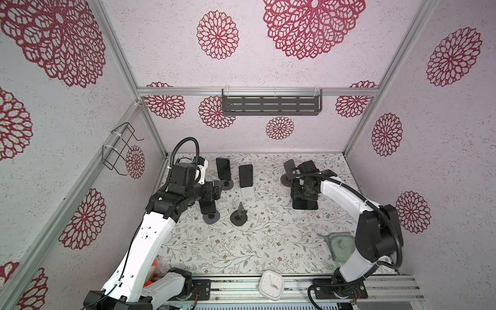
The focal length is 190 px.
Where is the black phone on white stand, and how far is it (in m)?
(246, 170), 0.952 m
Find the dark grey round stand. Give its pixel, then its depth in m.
(239, 217), 0.880 m
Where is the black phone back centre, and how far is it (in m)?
(224, 170), 0.996 m
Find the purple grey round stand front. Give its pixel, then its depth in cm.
(212, 217), 95.6 cm
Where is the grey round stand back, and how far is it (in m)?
(224, 184), 1.065 m
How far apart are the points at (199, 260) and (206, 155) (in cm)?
63.3
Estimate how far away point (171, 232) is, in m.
0.907
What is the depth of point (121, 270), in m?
0.397
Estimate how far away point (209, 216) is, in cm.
95.1
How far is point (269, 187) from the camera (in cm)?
107.4
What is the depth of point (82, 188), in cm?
61.8
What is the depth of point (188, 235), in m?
0.898
